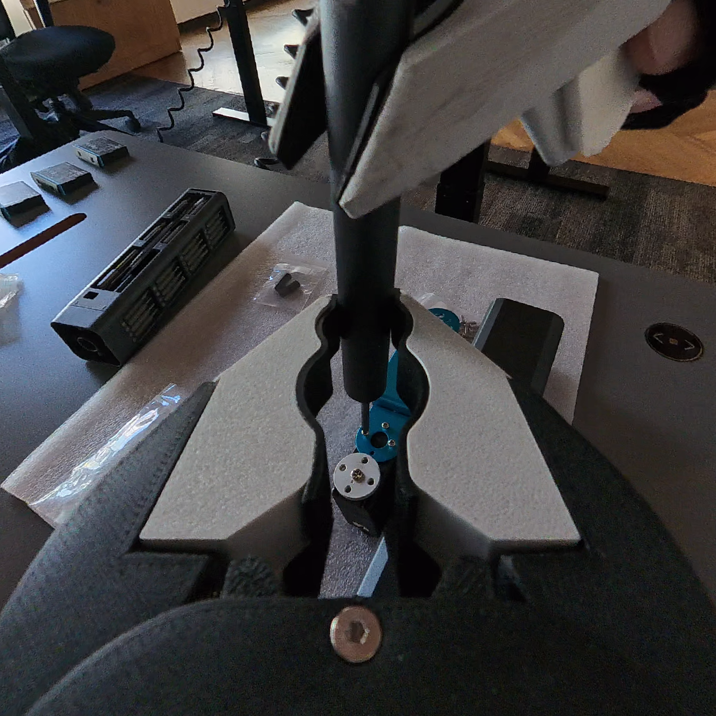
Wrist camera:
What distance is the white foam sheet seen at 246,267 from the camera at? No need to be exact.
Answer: 36 centimetres.
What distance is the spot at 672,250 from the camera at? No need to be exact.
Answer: 141 centimetres.
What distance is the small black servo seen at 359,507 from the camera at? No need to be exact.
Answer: 18 centimetres.
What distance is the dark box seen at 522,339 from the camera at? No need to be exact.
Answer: 24 centimetres.
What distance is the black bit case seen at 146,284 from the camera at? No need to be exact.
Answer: 30 centimetres.
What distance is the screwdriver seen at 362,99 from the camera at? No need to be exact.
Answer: 7 centimetres.
